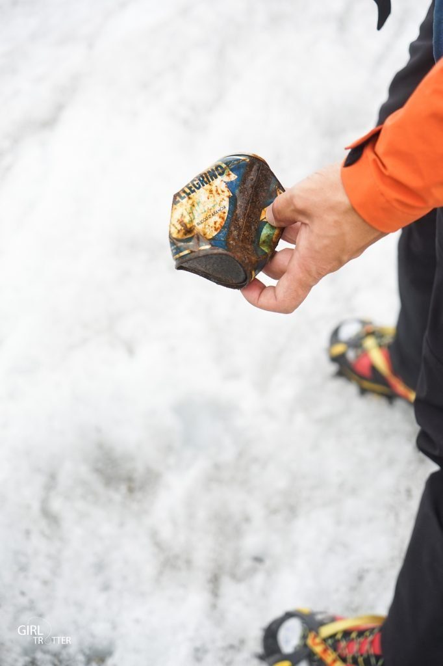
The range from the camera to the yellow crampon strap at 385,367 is 1.125 meters.
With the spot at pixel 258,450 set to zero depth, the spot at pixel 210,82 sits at 0.316 meters.
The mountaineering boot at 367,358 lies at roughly 1.137 meters from the camera.
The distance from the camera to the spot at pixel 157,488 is 1.064 meters.
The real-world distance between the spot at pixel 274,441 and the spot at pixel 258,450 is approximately 0.026 meters.
